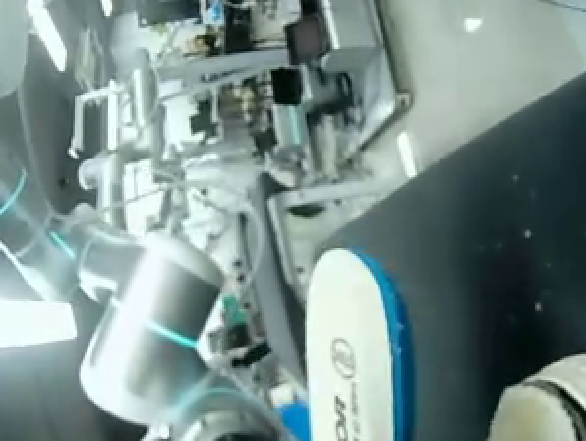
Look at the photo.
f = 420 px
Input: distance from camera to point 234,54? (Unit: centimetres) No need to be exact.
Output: 204
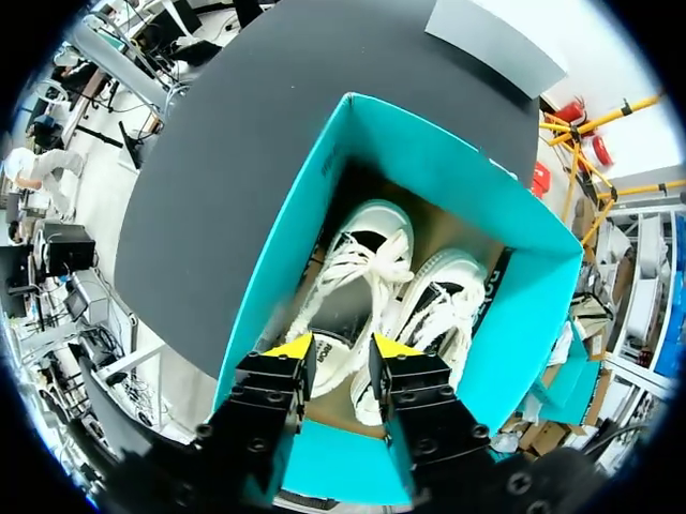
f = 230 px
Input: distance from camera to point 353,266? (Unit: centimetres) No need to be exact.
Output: 21
